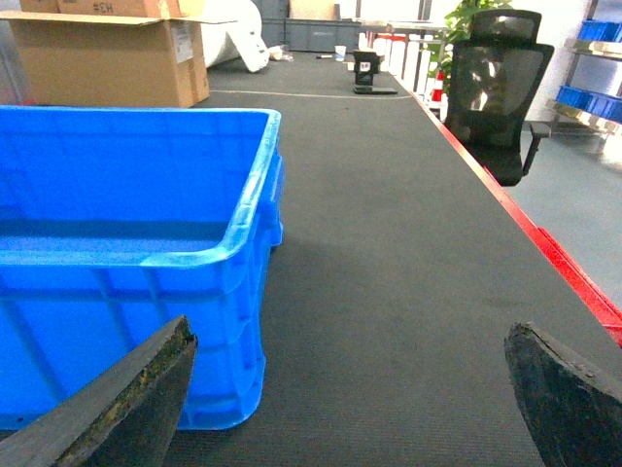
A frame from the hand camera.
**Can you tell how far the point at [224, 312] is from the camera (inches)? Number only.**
9.5

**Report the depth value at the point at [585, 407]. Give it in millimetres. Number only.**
76

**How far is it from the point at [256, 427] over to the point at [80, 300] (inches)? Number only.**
6.6

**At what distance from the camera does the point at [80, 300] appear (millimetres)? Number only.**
228

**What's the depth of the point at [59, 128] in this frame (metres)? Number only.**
0.484

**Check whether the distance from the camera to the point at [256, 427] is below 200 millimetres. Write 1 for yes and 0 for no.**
0

